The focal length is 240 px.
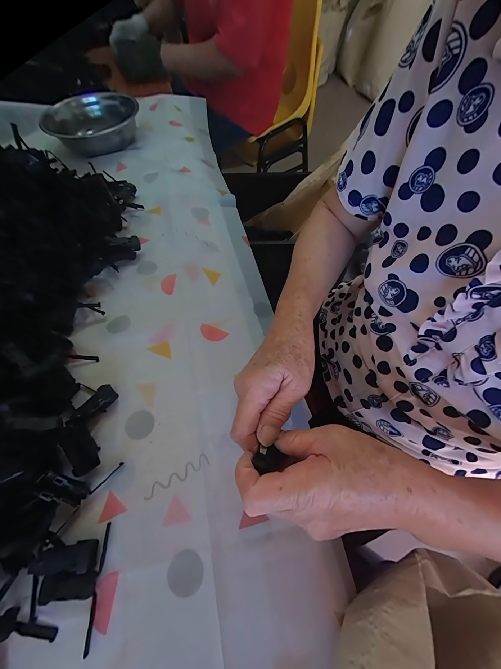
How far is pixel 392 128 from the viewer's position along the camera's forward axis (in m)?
0.212

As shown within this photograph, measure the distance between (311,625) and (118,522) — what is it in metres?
0.191

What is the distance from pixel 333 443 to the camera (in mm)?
178

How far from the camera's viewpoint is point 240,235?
428 millimetres

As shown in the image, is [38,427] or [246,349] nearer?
[38,427]

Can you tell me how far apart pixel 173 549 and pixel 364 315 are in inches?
12.81

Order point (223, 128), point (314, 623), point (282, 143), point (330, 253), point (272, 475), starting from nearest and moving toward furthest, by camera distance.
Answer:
point (272, 475) < point (314, 623) < point (330, 253) < point (223, 128) < point (282, 143)

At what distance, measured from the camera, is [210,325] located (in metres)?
0.333

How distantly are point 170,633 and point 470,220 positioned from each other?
1.317 feet

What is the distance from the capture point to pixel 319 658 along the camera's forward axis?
18.8 cm

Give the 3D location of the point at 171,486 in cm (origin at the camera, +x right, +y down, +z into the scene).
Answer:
(-8.1, 15.7, 25.0)

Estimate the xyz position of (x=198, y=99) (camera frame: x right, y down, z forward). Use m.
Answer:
(-0.145, -0.651, 0.669)

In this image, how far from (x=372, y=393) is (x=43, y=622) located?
0.383m

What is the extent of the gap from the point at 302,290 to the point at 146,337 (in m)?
0.215

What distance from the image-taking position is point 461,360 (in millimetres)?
202

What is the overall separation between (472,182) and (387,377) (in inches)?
7.54

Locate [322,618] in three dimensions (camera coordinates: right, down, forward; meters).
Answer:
(0.059, 0.233, 0.198)

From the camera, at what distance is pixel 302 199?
0.987 metres

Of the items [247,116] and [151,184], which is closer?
[151,184]

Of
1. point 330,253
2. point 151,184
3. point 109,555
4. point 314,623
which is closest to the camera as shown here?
point 314,623

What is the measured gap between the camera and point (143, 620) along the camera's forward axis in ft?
0.664

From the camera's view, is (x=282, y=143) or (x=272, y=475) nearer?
(x=272, y=475)

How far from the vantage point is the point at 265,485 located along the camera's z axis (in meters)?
0.158
